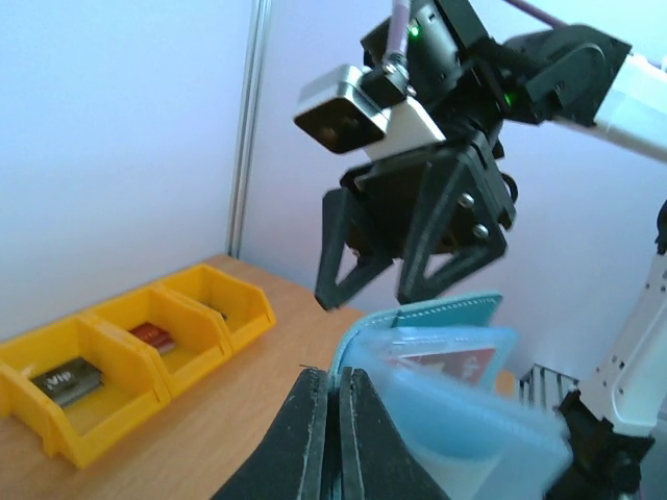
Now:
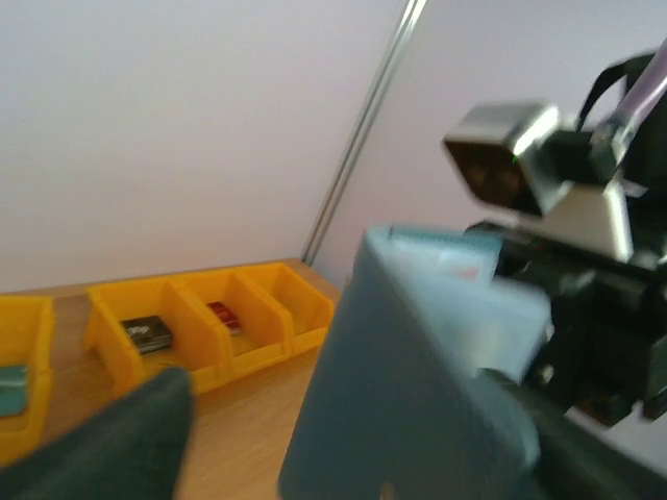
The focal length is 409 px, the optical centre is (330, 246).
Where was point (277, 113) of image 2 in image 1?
[151, 112]
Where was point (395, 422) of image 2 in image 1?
moved
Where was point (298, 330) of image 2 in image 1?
[234, 326]
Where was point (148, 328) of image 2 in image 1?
[70, 374]
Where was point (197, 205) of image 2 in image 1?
[92, 230]
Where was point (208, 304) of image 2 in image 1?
[131, 330]
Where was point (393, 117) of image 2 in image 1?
[276, 89]
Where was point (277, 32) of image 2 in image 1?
[122, 26]
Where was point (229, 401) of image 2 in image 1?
[179, 419]
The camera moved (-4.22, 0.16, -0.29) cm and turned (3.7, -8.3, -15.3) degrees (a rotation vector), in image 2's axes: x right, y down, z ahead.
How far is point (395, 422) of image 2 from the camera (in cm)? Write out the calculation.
Match in image 1: it moved, so can't triangulate
Depth by eye ≈ 10.1 cm
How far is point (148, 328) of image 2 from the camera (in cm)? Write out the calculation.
Match in image 1: (70, 374)
Lens distortion: small
Corrected for the turn = (70, 374) rotated by (-3.7, 8.3, 15.3) degrees = (117, 330)
Shift in x = 117 − 148 = -31 px
Pixels from centre = 117 − 330 = -213 px
Depth = (focal length × move right − pixels from centre × move ahead) / shift = (409 × (-4.22) − (-213) × (-0.29)) / (-31) = (-1725.98 − 61.77) / (-31) = -1787.75 / (-31) = 57.7 cm
